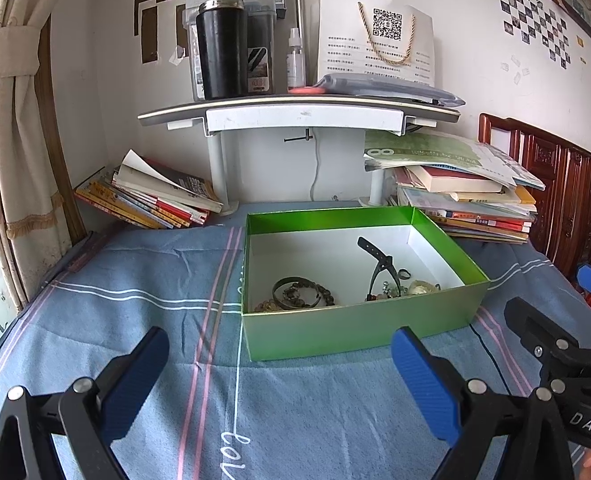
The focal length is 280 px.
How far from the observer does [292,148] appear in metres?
0.600

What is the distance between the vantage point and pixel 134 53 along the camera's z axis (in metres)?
0.443

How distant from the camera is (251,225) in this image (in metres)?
0.401

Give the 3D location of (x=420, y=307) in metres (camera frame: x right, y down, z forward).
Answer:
(0.125, 0.066, 0.248)

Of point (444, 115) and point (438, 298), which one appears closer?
point (438, 298)

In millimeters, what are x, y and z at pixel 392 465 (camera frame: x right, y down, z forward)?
(85, 184, 160)

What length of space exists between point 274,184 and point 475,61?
64.1 centimetres

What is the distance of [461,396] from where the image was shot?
63 mm

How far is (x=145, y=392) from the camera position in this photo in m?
0.077

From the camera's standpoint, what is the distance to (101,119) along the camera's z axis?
50.3 cm

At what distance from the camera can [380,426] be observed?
0.640ft

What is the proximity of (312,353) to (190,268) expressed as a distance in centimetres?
23.9

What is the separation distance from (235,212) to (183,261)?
0.660ft

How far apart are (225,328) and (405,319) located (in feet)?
0.652

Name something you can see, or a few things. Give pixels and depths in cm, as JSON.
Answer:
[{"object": "green box", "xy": [351, 324], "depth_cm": 24.5}, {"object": "blue striped cloth", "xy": [301, 436], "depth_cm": 19.1}, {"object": "black tumbler", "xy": [222, 47], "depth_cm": 29.7}, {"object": "black strap", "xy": [382, 260], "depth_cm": 28.1}, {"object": "white shelf", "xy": [301, 110], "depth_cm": 29.7}]

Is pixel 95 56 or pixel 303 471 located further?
pixel 95 56

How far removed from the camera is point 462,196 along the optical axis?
0.389 meters
